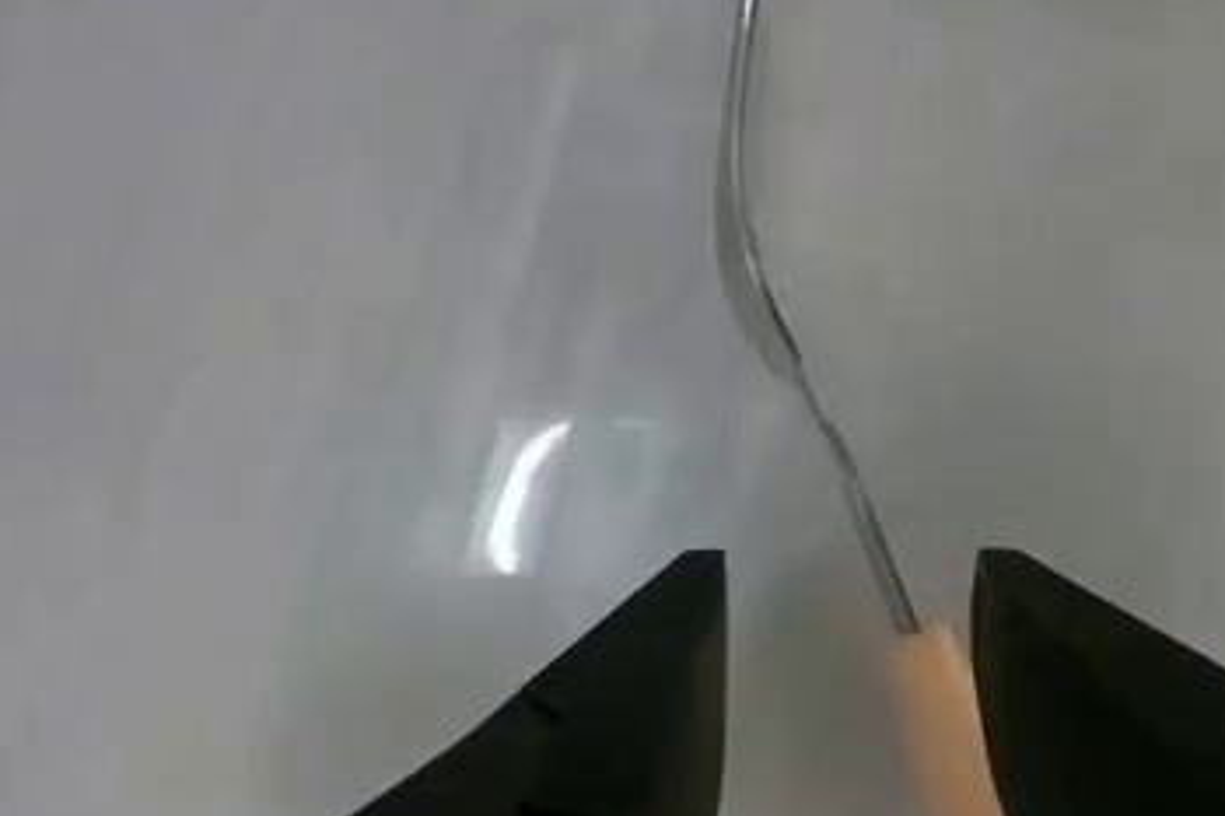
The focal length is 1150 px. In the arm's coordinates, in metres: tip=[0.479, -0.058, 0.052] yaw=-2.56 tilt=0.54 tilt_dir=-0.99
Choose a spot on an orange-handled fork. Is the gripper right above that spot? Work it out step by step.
Orange-handled fork: pixel (953, 758)
Where the gripper would land: (844, 615)
Offset right in the picture ~ 0.015 m
Offset up in the picture ~ -0.019 m
Picture right, in the arm's axes = (cos(yaw), sin(yaw)) = (cos(-2.56), sin(-2.56)) = (-0.836, -0.549)
Picture up, in the arm's axes = (-sin(yaw), cos(yaw)) = (0.549, -0.836)
Move = offset right * picture right + offset up * picture up = 0.015 * (-0.836, -0.549) + (-0.019) * (0.549, -0.836) = (-0.023, 0.008) m
Target = tip + move = (0.479, -0.058) + (-0.023, 0.008) = (0.456, -0.050) m
Distance to move = sqrt((-0.023)**2 + 0.008**2) = 0.024 m
Lined up (within 0.02 m)? 0.024 >= 0.02, so no
